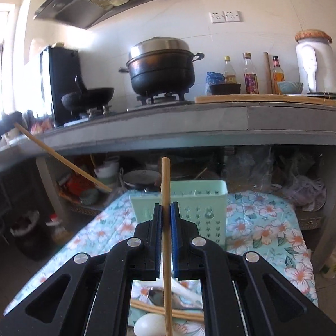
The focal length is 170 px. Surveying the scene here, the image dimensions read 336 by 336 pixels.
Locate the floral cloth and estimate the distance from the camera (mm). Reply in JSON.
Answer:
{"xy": [265, 223], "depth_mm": 365}

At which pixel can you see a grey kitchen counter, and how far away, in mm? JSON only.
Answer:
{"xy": [223, 119], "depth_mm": 389}

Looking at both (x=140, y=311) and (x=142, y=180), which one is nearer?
(x=140, y=311)

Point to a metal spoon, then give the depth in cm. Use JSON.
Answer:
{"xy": [155, 295], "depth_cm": 22.8}

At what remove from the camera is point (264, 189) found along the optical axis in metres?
0.579

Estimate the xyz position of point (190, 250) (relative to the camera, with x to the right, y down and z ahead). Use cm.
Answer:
(1.0, 3.6, 6.9)

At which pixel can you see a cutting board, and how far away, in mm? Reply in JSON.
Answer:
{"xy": [265, 99], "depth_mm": 361}

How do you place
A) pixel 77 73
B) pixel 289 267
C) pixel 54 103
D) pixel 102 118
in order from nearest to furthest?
pixel 289 267 → pixel 102 118 → pixel 54 103 → pixel 77 73

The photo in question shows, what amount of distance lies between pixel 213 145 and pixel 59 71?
1122 millimetres

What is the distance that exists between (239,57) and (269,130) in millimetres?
655

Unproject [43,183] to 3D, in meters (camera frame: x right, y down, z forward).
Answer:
(-0.756, 0.095, 0.853)

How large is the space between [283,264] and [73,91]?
1.418 metres

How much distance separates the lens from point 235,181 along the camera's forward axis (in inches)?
25.10

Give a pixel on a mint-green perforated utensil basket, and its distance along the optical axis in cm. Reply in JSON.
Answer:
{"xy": [194, 203], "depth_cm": 29.6}

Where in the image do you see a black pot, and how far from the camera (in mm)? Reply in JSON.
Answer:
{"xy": [164, 71], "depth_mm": 556}

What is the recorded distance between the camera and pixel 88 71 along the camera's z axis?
1056mm

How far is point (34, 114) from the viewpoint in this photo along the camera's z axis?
1.016 meters

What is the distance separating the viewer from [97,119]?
0.526 meters

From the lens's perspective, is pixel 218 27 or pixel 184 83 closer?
pixel 184 83

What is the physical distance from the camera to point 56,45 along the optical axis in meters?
0.775

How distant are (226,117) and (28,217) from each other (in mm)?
1293

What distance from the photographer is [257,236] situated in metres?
0.326

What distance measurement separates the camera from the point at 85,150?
2.049 ft
